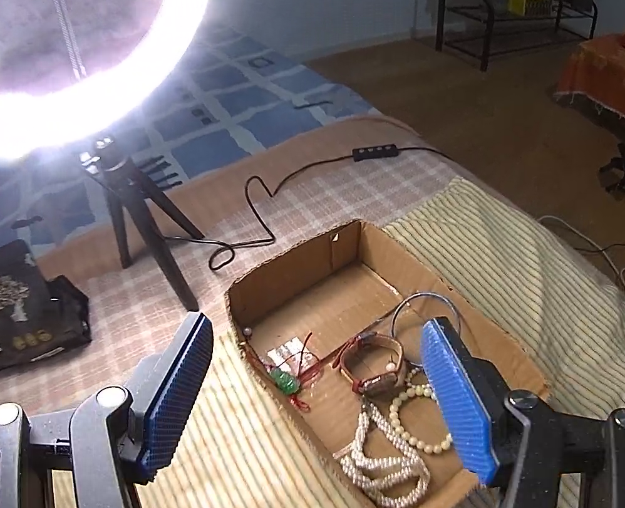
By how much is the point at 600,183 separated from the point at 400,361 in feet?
3.775

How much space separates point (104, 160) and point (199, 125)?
43.9 cm

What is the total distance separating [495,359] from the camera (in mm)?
312

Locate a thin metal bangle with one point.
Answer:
(423,316)

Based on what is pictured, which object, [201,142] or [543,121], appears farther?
[543,121]

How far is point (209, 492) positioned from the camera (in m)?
0.280

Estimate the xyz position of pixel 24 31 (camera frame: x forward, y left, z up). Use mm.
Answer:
(196, 223, 164)

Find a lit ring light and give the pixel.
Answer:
[56, 9]

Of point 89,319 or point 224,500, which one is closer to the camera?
point 224,500

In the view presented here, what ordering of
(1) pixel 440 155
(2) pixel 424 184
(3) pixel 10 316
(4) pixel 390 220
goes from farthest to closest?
(1) pixel 440 155 → (2) pixel 424 184 → (4) pixel 390 220 → (3) pixel 10 316

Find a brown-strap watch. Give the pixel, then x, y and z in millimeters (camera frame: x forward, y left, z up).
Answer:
[376, 366], at (349, -59, -106)

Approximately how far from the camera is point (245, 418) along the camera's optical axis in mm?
326

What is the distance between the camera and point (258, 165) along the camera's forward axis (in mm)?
580

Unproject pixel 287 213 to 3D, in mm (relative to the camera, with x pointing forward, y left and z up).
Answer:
(501, 32, 52)

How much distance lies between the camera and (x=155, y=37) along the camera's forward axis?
259 millimetres

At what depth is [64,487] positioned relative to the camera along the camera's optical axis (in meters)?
0.266

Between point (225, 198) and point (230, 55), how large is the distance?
69.2 centimetres

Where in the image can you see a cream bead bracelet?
(413, 416)

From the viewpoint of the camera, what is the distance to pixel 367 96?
1444 millimetres

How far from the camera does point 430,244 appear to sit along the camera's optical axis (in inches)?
17.50

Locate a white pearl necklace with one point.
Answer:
(385, 460)

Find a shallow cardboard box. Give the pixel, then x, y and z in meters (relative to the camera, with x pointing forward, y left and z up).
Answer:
[294,265], at (0.385, 0.018, -0.012)

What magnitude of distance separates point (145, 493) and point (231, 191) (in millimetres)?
408
